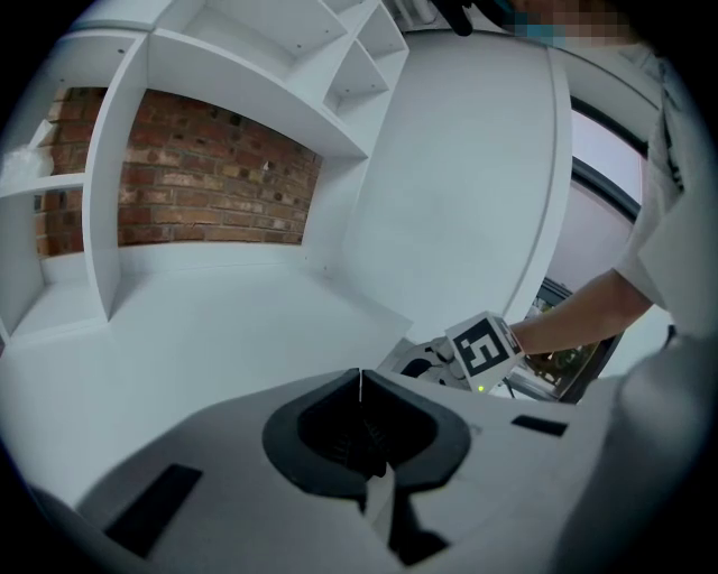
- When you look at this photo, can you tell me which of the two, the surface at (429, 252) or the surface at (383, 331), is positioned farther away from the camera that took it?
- The surface at (429, 252)
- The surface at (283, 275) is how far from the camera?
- About 0.614m
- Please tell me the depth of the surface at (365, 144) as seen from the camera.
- About 0.509m
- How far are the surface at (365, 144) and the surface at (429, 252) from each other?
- About 0.481m
